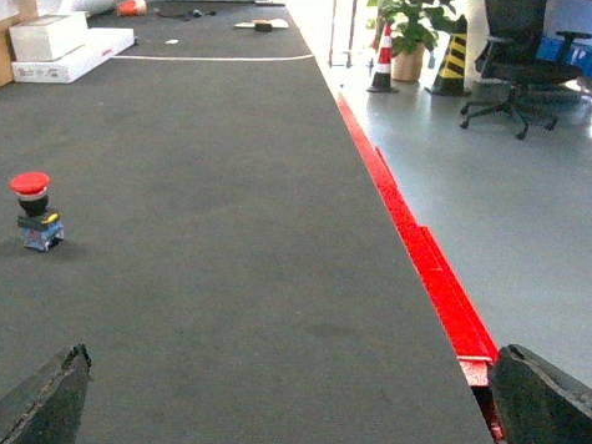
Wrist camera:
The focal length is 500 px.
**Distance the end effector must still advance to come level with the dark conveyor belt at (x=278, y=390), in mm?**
Approx. 195 mm

